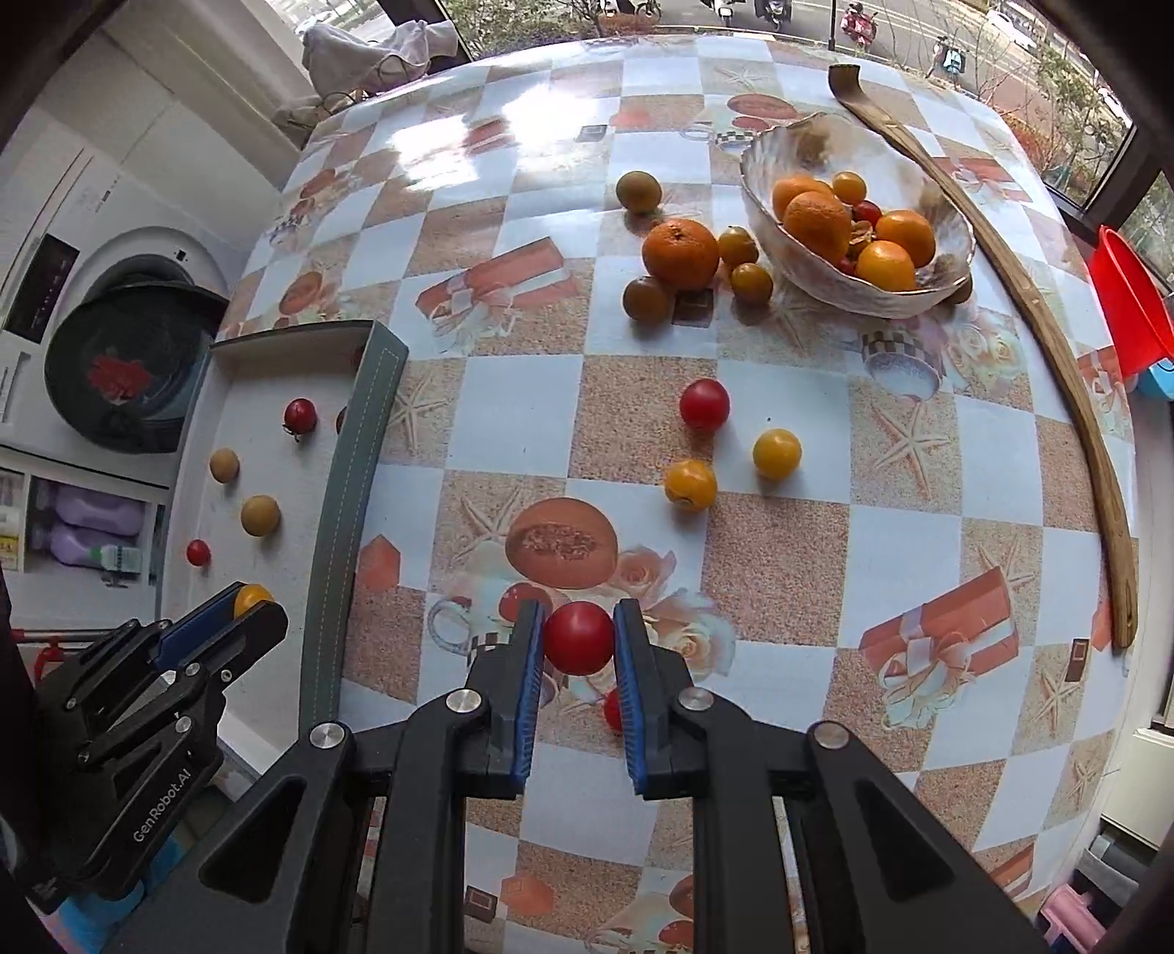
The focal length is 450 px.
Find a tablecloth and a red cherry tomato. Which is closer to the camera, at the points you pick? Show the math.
Tablecloth: at (807, 557), depth ~ 17.8 cm
Red cherry tomato: at (579, 637), depth ~ 11.3 cm
Depths: 11.3 < 17.8
Closer: red cherry tomato
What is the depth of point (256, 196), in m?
0.774
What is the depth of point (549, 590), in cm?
20.5
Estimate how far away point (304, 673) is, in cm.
19.4
